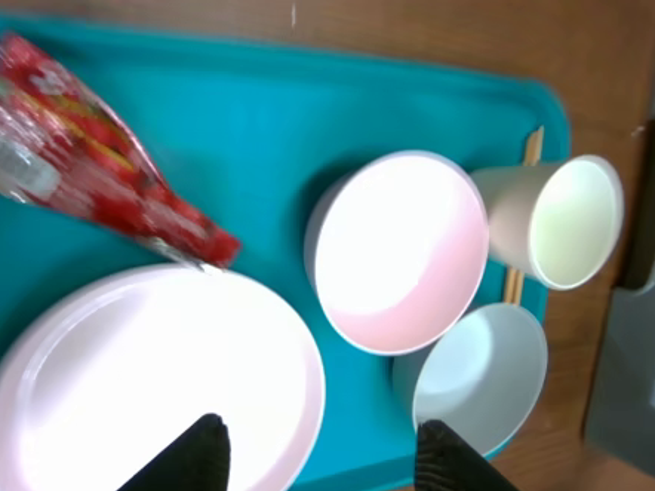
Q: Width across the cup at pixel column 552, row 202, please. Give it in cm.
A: Approximately 8.1 centimetres.
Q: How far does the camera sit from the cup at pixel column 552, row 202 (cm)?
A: It's about 28.3 centimetres away.
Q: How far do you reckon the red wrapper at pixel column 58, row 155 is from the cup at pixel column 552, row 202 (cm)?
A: Roughly 26.5 centimetres in a straight line.
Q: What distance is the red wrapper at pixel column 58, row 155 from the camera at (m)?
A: 0.222 metres from the camera.
